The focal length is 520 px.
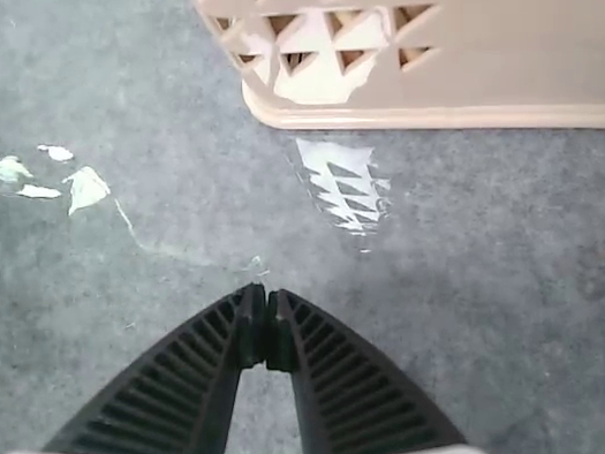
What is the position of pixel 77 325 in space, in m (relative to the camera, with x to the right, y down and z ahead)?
(-0.076, 0.033, 0.178)

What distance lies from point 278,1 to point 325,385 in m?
0.087

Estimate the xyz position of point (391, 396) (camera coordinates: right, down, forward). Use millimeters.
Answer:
(16, 30, 91)

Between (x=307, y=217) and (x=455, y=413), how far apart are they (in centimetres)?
7.3

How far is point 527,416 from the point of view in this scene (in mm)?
137

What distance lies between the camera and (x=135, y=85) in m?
0.204

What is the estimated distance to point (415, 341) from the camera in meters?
0.150

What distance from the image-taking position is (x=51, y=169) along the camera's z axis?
0.659 ft

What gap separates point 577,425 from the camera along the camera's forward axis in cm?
13.4

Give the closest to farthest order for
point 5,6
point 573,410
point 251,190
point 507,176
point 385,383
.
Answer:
point 385,383, point 573,410, point 507,176, point 251,190, point 5,6

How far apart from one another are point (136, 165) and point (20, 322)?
0.221 feet

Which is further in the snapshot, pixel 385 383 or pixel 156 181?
pixel 156 181

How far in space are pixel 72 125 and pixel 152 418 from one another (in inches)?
6.06

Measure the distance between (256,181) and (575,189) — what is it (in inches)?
3.92

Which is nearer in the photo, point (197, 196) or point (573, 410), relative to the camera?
point (573, 410)

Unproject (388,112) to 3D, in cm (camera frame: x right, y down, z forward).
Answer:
(2.8, -3.7, 16.5)

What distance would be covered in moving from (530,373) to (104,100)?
0.178 metres

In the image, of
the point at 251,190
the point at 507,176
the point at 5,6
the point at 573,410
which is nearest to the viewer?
the point at 573,410

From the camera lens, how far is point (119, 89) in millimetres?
205

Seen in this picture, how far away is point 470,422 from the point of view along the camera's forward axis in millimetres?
140

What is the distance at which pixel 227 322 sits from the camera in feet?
0.392

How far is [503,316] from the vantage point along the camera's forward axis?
0.479ft
